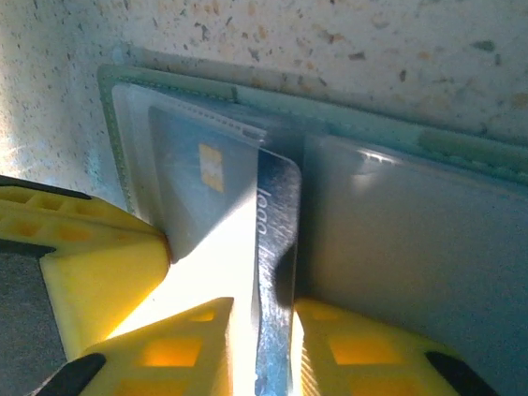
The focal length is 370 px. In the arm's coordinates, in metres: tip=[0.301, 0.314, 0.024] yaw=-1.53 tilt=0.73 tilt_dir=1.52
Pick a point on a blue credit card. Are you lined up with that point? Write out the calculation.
Blue credit card: pixel (276, 231)
Going straight down, the gripper lands at: (262, 314)
Error right in the picture ≈ 0.005 m
Error up in the picture ≈ 0.028 m
Picture right, in the arm's axes = (cos(yaw), sin(yaw)) = (cos(-1.53), sin(-1.53)) = (0.041, -0.999)
Picture up, in the arm's axes = (-sin(yaw), cos(yaw)) = (0.999, 0.041)
Move = error right * picture right + error up * picture up = 0.005 * (0.041, -0.999) + 0.028 * (0.999, 0.041) = (0.028, -0.004) m
New position = tip + move = (0.301, 0.314) + (0.028, -0.004) = (0.329, 0.310) m
Distance to move = sqrt(0.028^2 + (-0.004)^2) = 0.028 m
Lined up (within 0.02 m)? 0.028 >= 0.02, so no
